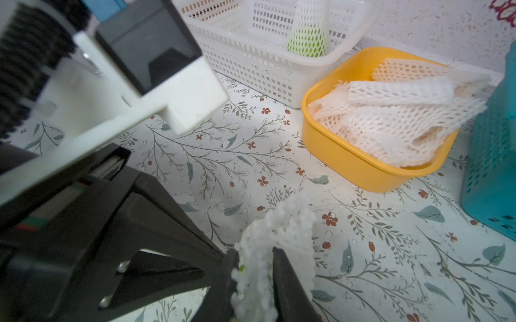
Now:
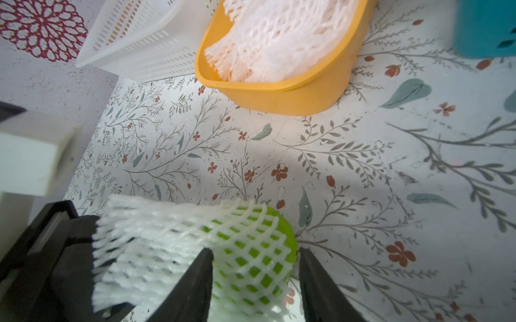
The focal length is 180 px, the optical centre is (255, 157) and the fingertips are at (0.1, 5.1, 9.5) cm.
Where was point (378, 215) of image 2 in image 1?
[404, 288]
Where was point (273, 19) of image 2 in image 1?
[384, 120]
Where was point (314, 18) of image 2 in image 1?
[407, 137]
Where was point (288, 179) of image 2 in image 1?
[336, 228]
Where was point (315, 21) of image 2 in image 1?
[407, 140]
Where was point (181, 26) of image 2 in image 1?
[304, 70]
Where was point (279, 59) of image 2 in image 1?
[380, 145]
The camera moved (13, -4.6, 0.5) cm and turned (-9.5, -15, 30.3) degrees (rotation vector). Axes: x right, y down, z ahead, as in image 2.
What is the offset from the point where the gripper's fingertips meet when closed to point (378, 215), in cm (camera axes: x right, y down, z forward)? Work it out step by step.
In image 1: (404, 288)
Lens distortion: small
Without the rotation = (404, 288) rotated by (9.5, 15, -30.3) degrees = (548, 158)
Parallax in x = 548 - 378 = 170 px
Pixels from centre = 548 - 255 = 293 px
Depth = (focal length × move right - pixels from centre × move ahead) / parallax = (180 × 13 - 293 × 0.5) / 170 = (2340 - 146.5) / 170 = 2193.5 / 170 = 12.9 cm
Right of the camera ≈ 8.8 cm
Down from the camera ≈ 3.9 cm
Offset = (right, down, depth) - fingertips = (8.8, 3.9, 12.9) - (0.1, 5.1, 9.5) = (8.7, -1.2, 3.4) cm
Between the fingers? no
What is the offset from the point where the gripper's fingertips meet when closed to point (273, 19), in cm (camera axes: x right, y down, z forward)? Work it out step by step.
In image 1: (384, 120)
Lens distortion: small
Without the rotation = (384, 120) rotated by (9.5, 15, -30.3) degrees = (426, -25)
Parallax in x = 426 - 273 = 153 px
Pixels from centre = 426 - 255 = 171 px
Depth = (focal length × move right - pixels from centre × move ahead) / parallax = (180 × 13 - 171 × 0.5) / 153 = (2340 - 85.5) / 153 = 2254.5 / 153 = 14.7 cm
Right of the camera ≈ 1.5 cm
Down from the camera ≈ -10.5 cm
Offset = (right, down, depth) - fingertips = (1.5, -10.5, 14.7) - (0.1, 5.1, 9.5) = (1.4, -15.6, 5.2) cm
Between the fingers? no
